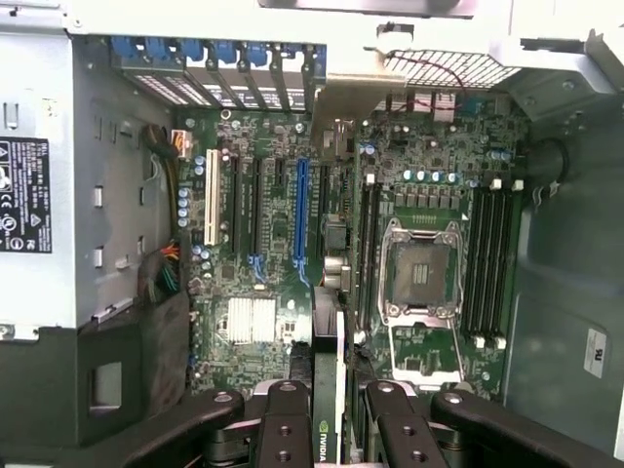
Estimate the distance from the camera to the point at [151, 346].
269 millimeters from the camera.
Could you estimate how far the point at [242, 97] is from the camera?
About 312 millimeters.
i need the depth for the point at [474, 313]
That's 364 millimeters.
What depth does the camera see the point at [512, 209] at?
Looks like 355 millimeters.
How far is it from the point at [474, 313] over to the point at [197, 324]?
Close to 266 millimeters.
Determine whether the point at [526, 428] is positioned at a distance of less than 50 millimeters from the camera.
nope
